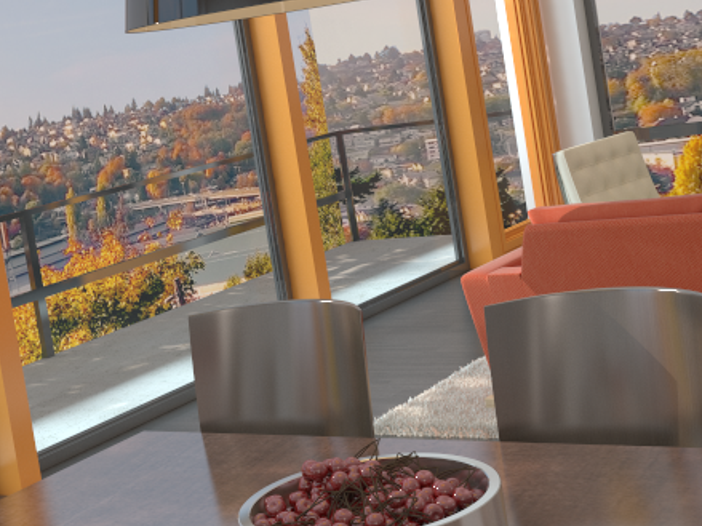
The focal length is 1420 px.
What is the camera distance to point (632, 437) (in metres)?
2.86

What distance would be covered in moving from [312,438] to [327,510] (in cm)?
75

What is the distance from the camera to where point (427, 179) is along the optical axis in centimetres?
875

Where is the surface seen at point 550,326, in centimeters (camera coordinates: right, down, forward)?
(40, 13, 291)

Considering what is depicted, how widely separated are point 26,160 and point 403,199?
3.10 m

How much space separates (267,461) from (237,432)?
15.2 inches

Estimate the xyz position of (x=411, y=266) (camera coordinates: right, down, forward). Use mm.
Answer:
(359, 15, 8523)

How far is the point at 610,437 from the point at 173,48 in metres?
4.30

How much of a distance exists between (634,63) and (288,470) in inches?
294

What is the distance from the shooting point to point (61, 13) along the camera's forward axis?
20.0 feet

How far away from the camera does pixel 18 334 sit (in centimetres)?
581

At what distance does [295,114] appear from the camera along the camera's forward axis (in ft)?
23.7

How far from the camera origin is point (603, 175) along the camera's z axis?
7335 millimetres

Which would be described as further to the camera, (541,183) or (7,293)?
(541,183)

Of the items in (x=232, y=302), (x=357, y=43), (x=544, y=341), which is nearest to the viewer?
(x=544, y=341)

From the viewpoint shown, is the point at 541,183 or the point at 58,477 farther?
the point at 541,183

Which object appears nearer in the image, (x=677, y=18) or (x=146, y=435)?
(x=146, y=435)

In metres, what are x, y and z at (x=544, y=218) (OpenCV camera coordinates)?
(0.68, -0.16, 5.05)

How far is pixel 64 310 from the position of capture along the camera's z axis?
604 centimetres

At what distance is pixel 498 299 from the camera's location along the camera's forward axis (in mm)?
5179

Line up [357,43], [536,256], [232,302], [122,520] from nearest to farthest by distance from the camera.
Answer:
1. [122,520]
2. [536,256]
3. [232,302]
4. [357,43]

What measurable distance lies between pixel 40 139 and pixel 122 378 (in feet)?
3.74

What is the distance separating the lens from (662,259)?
189 inches
